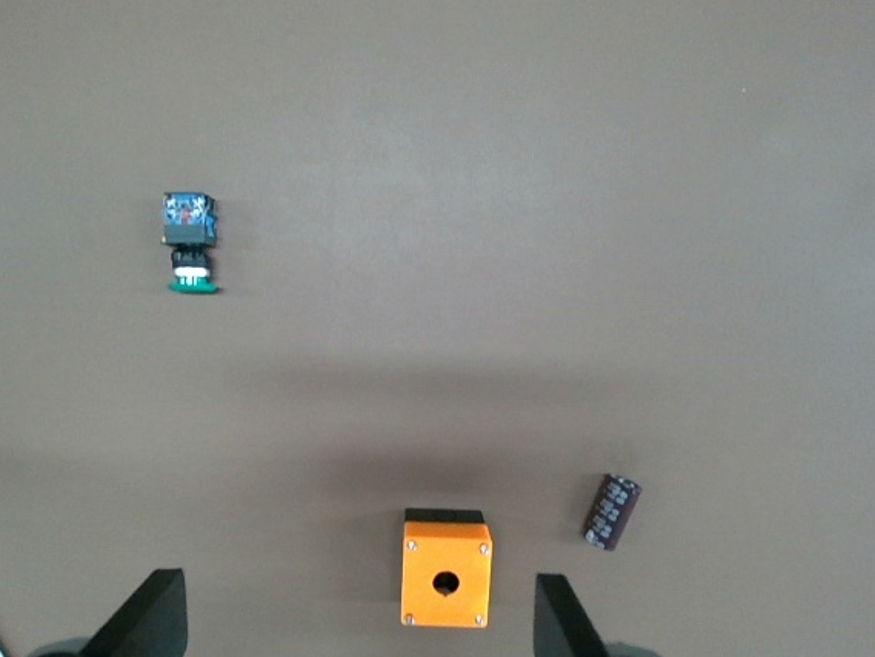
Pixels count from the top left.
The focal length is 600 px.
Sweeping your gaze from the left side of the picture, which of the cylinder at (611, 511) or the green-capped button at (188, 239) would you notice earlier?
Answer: the green-capped button
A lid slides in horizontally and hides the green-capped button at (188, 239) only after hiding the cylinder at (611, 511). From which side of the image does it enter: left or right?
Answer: right
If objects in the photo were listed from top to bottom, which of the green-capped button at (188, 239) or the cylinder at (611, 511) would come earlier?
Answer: the green-capped button
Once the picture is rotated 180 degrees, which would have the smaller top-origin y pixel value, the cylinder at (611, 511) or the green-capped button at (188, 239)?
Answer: the cylinder
